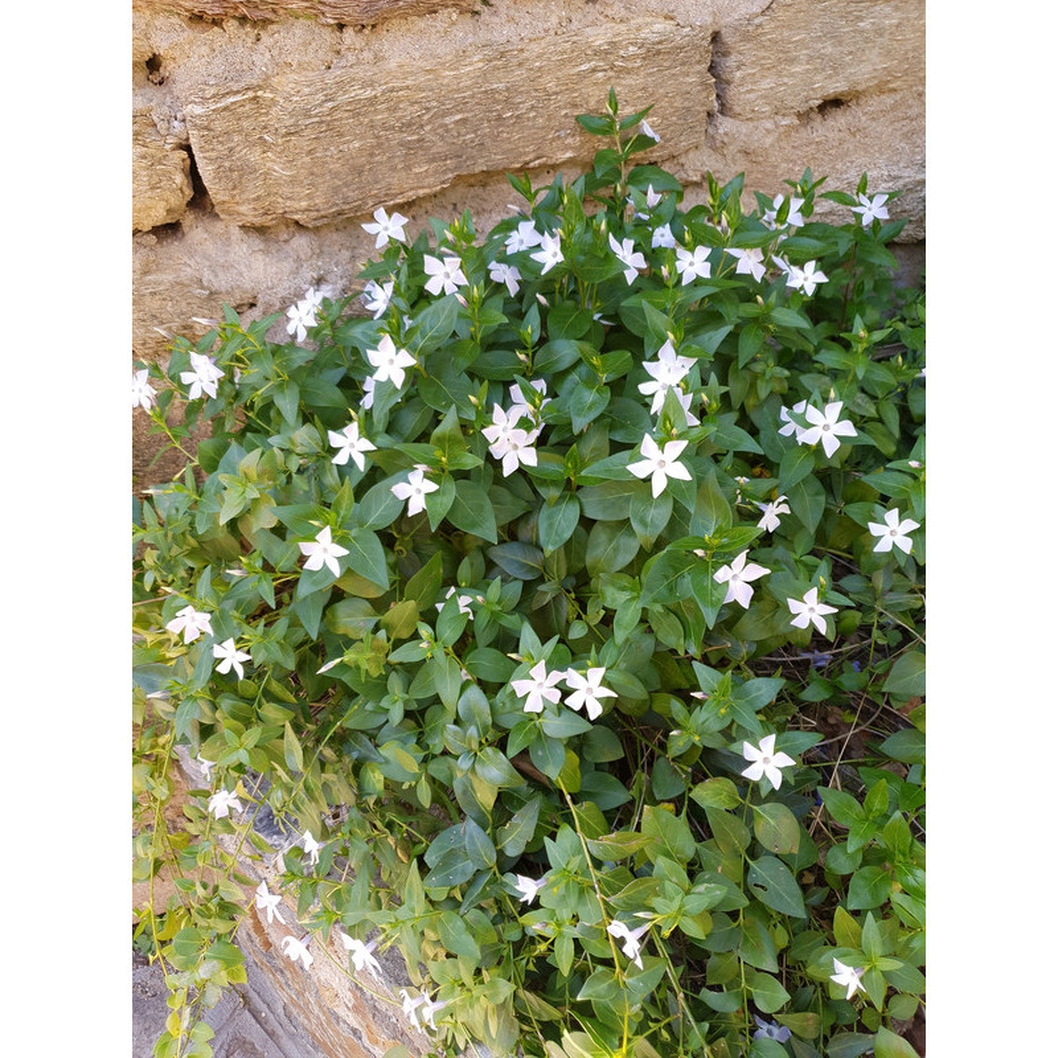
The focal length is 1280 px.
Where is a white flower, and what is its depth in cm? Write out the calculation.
Location: (664, 374)
Opposite edges: (651, 413), (675, 349)
Apparent span = sqrt((675 - 651)**2 + (413 - 349)**2) = 68 px
Real span ~ 4.3 cm
Depth = focal length * real span / apparent span = 1280 * 4.3 / 68 = 80.9 cm
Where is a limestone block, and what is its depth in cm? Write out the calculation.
Location: (434, 118)
Opposite edges: (196, 158), (708, 62)
Apparent span = sqrt((708 - 196)**2 + (158 - 62)**2) = 521 px
Real span ~ 40.9 cm
Depth = focal length * real span / apparent span = 1280 * 40.9 / 521 = 100.5 cm
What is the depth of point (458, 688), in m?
0.81
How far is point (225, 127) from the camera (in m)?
0.97
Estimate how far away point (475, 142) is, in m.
1.02
